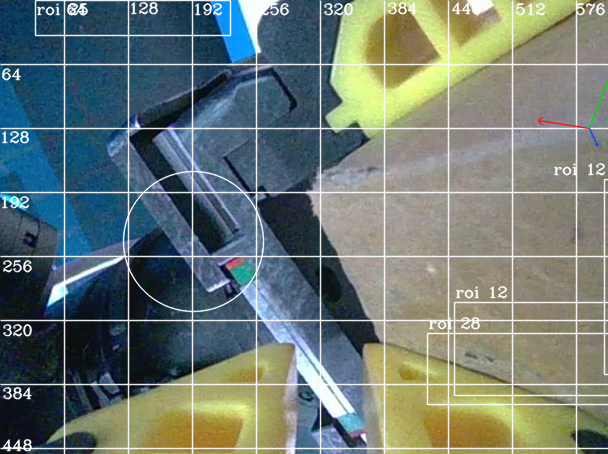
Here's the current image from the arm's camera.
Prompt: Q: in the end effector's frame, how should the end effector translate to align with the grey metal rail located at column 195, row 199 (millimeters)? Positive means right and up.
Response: (-24, 19)

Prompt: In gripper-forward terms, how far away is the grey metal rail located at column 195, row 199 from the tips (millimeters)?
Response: 22

